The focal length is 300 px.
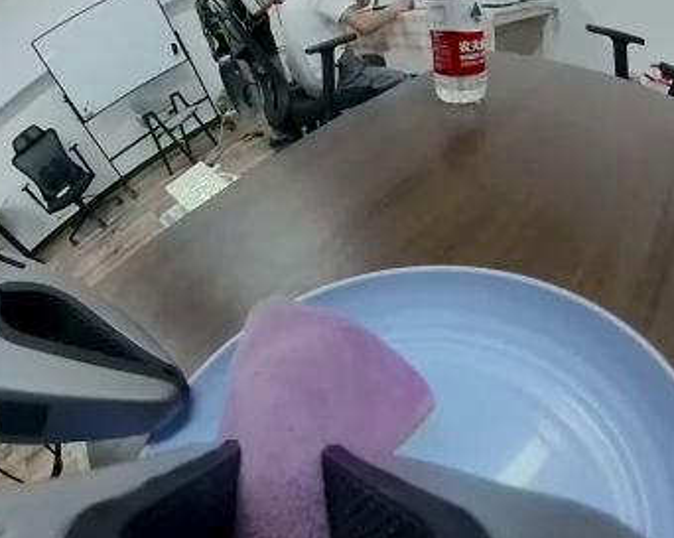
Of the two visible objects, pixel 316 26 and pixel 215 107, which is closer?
pixel 316 26

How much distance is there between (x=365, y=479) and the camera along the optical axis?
0.071 m

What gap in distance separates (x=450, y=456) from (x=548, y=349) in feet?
0.223

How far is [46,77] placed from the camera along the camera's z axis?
1818 mm

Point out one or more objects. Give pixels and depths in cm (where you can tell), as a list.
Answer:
- cloth (312, 393): 10.5 cm
- plate (564, 393)

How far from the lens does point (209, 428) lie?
126mm

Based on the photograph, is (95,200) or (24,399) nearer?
(24,399)

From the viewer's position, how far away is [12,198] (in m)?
1.975

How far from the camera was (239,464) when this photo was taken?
0.286 ft

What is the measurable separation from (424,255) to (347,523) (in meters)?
0.164

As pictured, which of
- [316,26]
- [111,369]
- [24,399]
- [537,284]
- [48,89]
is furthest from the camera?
[48,89]

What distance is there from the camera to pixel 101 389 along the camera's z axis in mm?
81

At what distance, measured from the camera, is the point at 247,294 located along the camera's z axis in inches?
8.34

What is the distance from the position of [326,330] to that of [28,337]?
0.391ft

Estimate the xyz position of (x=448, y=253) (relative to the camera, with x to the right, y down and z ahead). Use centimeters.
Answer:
(7.5, -1.1, 20.0)

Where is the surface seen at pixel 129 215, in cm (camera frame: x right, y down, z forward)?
(-184.5, -52.5, 226.2)

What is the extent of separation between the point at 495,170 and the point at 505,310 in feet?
0.540

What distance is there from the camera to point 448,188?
0.811ft
